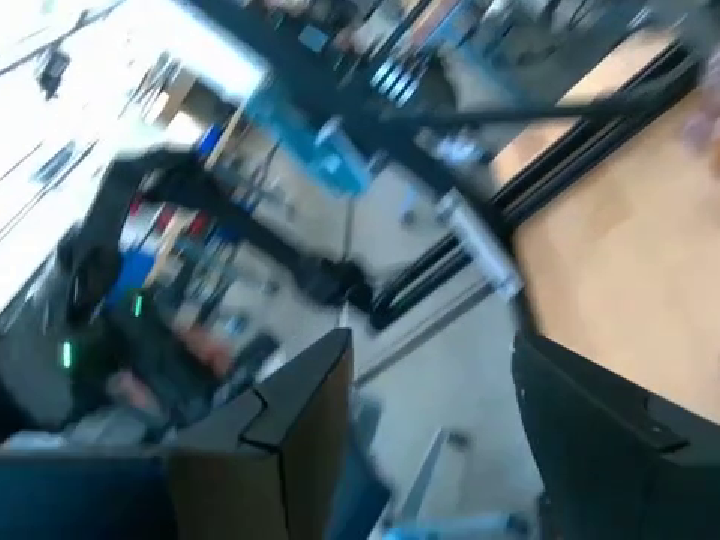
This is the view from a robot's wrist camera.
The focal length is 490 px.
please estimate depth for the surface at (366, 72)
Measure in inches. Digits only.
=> 74.4
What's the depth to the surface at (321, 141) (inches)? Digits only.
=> 91.7
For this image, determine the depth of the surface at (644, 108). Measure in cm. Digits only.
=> 52.6
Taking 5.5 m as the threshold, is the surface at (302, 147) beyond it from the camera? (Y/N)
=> N
